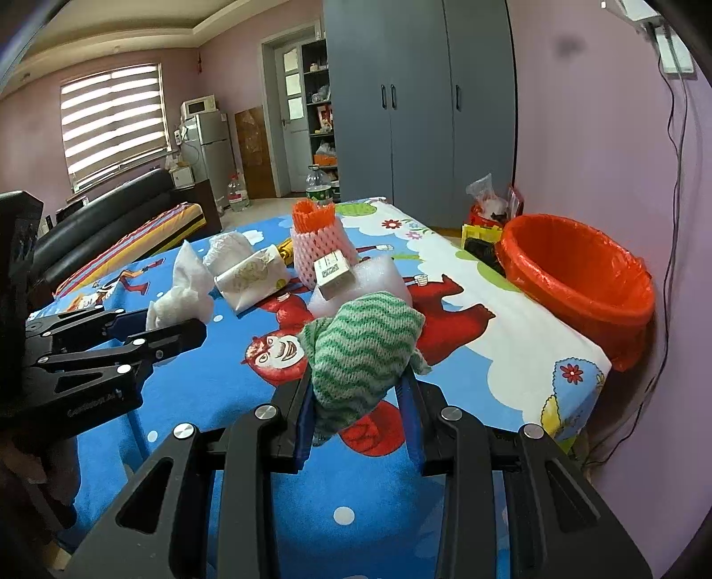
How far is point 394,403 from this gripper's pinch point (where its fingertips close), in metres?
0.078

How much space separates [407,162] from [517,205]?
0.757 meters

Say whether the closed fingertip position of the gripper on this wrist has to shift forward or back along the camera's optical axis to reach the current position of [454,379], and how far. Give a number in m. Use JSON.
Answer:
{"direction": "forward", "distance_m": 0.070}

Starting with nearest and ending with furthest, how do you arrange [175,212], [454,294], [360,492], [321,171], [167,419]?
[360,492] → [167,419] → [454,294] → [175,212] → [321,171]

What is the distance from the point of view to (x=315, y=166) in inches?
88.21

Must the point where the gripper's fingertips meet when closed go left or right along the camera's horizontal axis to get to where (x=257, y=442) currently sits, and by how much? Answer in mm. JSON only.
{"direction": "left", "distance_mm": 28}

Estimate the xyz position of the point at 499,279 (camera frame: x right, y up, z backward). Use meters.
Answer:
(0.175, 0.018, -0.304)

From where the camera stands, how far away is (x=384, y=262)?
244 millimetres

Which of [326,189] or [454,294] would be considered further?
[326,189]

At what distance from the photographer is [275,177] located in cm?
304.3

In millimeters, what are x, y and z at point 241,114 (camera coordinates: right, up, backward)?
(-1443, 2234, -2648)

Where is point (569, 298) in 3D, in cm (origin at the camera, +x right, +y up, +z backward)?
(22.3, -0.4, -22.4)

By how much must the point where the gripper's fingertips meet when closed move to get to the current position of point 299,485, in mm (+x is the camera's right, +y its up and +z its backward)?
(-38, -84, -10)

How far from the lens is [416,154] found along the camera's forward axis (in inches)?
61.67

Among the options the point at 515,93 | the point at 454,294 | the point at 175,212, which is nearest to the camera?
the point at 454,294

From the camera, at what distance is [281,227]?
0.511 m

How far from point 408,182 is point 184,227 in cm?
177.7

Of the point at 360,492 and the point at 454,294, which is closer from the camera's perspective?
the point at 360,492

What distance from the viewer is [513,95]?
110.9 cm

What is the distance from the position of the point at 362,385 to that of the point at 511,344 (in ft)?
0.615

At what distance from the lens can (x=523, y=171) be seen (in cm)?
117.3

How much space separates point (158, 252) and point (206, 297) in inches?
82.91

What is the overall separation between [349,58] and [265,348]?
6.201 feet

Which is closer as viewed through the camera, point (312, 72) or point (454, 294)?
point (454, 294)

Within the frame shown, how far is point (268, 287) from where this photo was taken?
12.29 inches

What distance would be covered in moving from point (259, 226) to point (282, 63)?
127.83 inches

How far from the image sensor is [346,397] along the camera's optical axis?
9.3cm
